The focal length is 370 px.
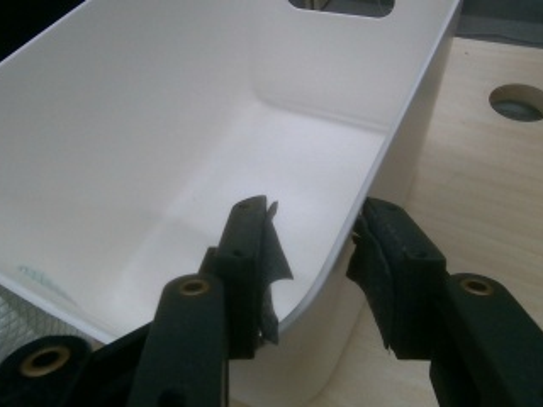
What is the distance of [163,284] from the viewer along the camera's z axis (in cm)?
25.4

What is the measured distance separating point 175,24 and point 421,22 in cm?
17.0

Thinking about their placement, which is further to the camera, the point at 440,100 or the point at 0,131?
the point at 440,100

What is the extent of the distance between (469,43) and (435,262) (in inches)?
14.54

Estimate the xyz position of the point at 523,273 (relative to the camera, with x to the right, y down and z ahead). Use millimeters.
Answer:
(157, 44, 223)

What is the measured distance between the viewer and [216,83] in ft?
1.002

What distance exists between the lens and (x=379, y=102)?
0.960ft

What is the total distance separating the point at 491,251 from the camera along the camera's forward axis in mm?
235

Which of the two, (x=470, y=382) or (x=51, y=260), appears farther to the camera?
(x=51, y=260)

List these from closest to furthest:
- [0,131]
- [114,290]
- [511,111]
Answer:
[0,131], [114,290], [511,111]

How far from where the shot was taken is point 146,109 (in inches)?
10.27

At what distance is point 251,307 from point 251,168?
23.3cm

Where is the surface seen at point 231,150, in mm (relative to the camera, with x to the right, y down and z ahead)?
(-34, -46, 317)

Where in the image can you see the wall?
(347,211)

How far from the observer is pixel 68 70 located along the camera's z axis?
21.4 centimetres

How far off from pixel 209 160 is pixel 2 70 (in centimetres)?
15.1

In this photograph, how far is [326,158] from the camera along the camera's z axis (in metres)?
0.296

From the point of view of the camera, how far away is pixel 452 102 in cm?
31.5
